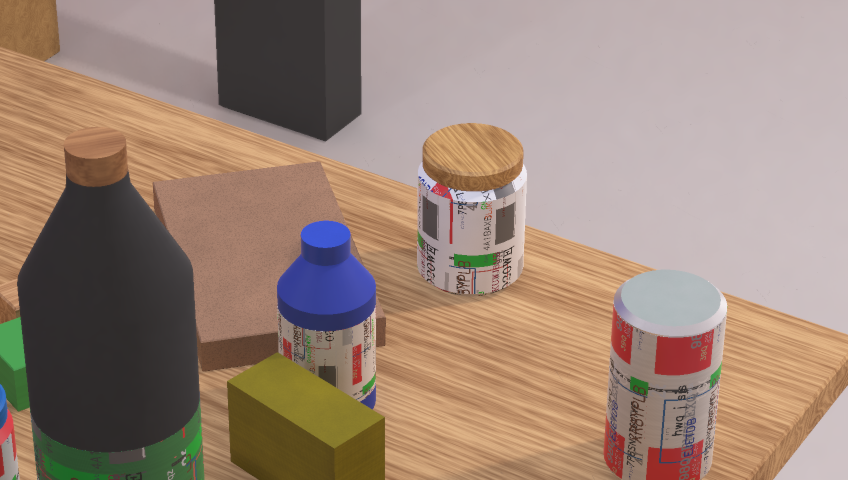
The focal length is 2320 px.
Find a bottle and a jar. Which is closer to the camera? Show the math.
Bottle: pixel (109, 330), depth ≈ 113.3 cm
Jar: pixel (471, 209), depth ≈ 152.0 cm
Depths: 113.3 < 152.0
Answer: bottle
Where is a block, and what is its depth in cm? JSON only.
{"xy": [301, 426], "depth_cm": 134.6}
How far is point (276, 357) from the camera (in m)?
1.402
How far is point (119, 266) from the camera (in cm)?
113.1
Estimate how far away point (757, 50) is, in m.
3.173
